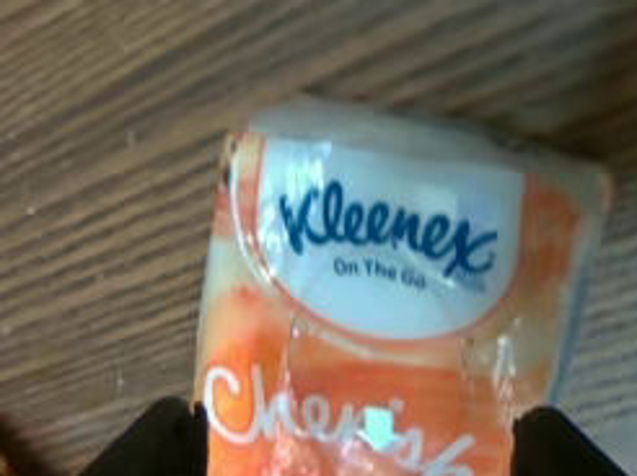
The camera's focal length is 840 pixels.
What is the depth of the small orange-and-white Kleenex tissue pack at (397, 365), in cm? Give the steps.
Physical size ~ 4.8 cm
Opposite edges: (204, 317), (546, 402)
Size in pixels = sqrt((546 - 204)**2 + (402 - 317)**2) = 352 px
Distance = focal length * physical size / size in pixels = 840 * 4.8 / 352 = 11.5 cm
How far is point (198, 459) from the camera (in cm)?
9.3
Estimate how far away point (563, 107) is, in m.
0.127
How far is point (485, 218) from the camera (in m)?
0.107
